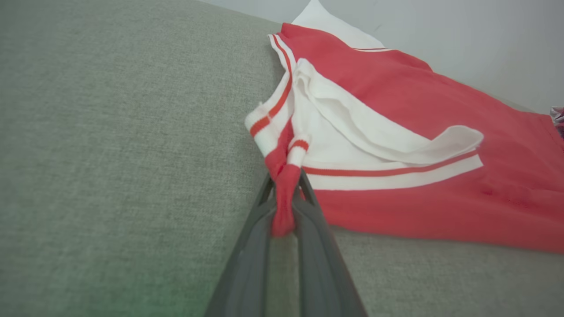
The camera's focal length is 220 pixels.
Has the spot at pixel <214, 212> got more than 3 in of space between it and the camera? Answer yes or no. yes
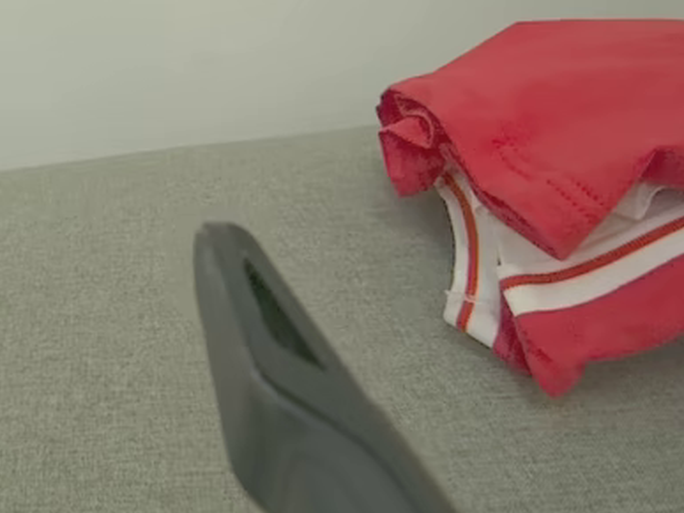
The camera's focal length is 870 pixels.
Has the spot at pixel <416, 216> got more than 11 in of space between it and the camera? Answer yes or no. yes
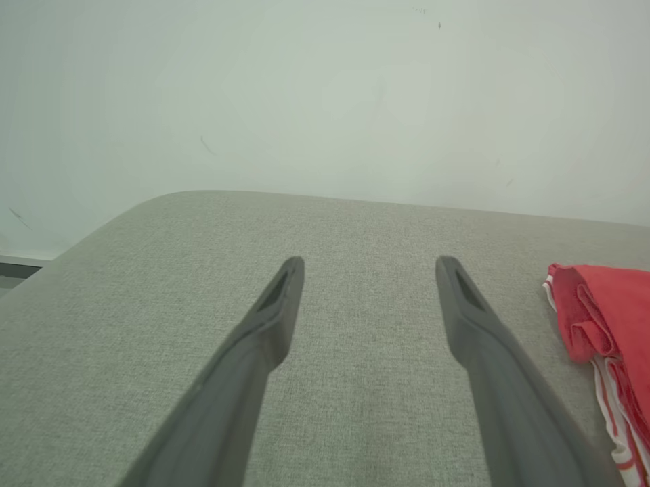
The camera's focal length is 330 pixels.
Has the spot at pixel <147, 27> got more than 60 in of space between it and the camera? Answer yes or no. no
